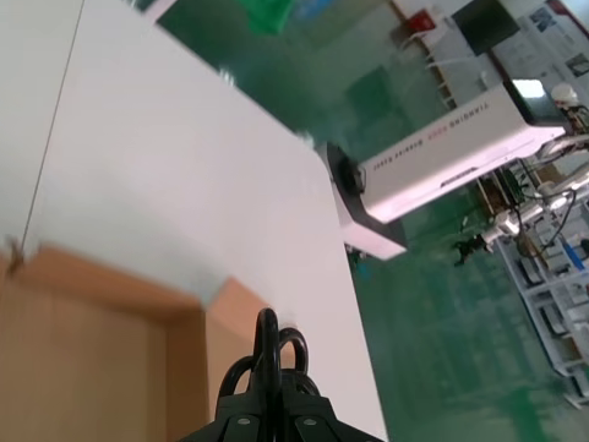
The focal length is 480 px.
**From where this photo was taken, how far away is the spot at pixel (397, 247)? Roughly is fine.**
About 2.3 m

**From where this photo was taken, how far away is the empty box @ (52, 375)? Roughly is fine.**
About 0.4 m

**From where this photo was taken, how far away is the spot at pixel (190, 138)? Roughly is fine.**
About 0.7 m

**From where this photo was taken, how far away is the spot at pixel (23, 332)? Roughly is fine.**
About 0.4 m

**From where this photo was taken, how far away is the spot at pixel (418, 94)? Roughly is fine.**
About 5.4 m

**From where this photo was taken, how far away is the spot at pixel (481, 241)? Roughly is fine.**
About 2.3 m

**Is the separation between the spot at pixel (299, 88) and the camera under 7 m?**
Yes

